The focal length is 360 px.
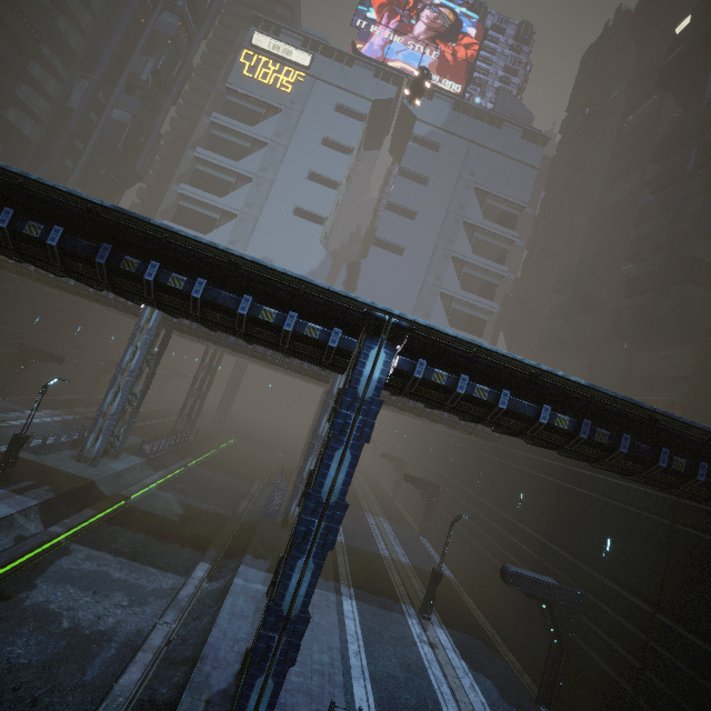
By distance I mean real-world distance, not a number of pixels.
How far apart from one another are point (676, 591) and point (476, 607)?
42.3ft

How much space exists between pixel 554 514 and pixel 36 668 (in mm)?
21846

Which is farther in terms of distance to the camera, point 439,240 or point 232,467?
point 439,240

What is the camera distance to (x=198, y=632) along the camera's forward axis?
13445 millimetres

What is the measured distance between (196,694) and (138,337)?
20.3 m

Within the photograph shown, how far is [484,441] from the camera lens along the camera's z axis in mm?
28609

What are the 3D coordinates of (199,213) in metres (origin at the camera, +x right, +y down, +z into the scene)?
(-22.46, -20.38, 51.16)

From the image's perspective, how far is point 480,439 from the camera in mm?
27625

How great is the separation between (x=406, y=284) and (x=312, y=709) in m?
47.6

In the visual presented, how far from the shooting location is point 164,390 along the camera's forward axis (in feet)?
207

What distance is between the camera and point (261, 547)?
66.5 ft

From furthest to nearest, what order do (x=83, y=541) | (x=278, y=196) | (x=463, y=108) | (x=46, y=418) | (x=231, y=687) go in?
(x=463, y=108) > (x=278, y=196) > (x=46, y=418) > (x=83, y=541) > (x=231, y=687)

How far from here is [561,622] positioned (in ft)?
50.1

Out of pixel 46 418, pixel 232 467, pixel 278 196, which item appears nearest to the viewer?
pixel 46 418

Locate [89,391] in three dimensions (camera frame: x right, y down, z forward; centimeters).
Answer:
(-3120, 423, 4169)

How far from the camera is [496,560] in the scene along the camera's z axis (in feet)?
73.3

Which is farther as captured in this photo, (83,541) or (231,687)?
(83,541)

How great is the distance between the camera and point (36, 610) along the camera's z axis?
40.9 feet

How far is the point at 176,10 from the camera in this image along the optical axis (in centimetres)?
4800

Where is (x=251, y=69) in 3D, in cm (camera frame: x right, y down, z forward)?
(-1568, -4318, 5366)

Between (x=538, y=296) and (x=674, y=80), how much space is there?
26996mm

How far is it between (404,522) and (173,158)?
72020mm
